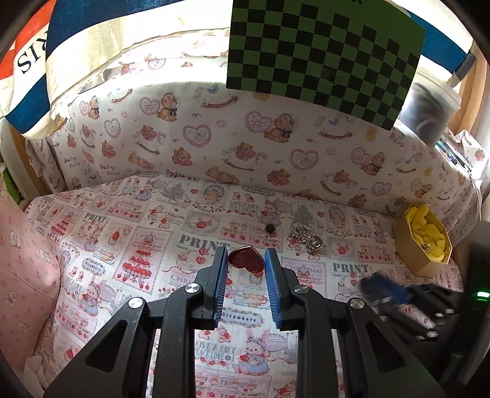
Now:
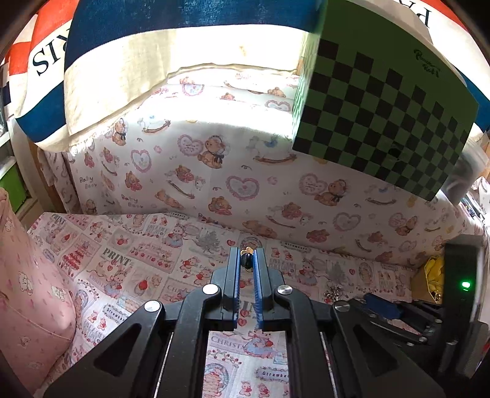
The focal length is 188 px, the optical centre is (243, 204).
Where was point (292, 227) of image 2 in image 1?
[251, 170]
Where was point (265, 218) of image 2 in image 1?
[223, 162]
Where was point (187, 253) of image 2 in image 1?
[154, 203]
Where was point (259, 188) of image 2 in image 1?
[211, 133]
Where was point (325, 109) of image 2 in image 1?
[246, 48]
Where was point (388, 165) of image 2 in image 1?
[324, 90]
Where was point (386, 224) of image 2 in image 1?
[349, 161]
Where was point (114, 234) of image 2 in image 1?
[94, 200]
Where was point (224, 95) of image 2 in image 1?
[183, 64]
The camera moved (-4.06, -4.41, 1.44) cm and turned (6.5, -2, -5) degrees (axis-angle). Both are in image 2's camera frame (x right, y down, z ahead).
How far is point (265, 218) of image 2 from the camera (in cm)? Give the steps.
In image 1: (223, 162)
Lens distortion: small
Without the rotation = (223, 162) rotated by (-6.5, 2, 5) degrees = (233, 183)
Disparity in y = 183 - 218 = -35 px
Pixels from centre = 183 - 204 = -21 px
Depth = (focal length × move down - pixels from centre × move ahead) / disparity = (188 × (-4.41) - (-21) × 1.44) / (-35) = (-829.08 - (-30.24)) / (-35) = -798.84 / (-35) = 22.8 cm
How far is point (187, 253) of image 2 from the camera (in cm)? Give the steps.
In image 1: (154, 203)
Lens distortion: too large to triangulate
Estimated depth ≈ 21.4 cm
